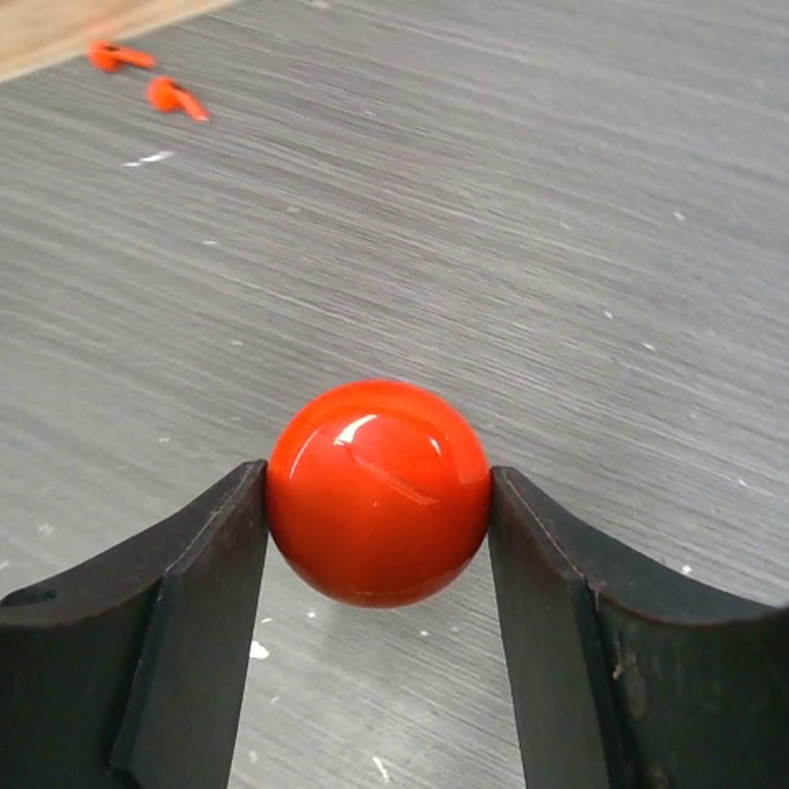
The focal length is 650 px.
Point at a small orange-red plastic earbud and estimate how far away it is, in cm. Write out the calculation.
Location: (168, 94)
Endpoints: (147, 90), (201, 104)
Apparent size = sqrt((201 - 147)^2 + (104 - 90)^2) = 56 px
Actual size: about 2.9 cm
Depth = focal length * actual size / apparent size = 650 * 2.9 / 56 = 33.7 cm
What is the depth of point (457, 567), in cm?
13.5
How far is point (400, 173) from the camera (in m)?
0.305
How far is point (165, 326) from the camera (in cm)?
29.6
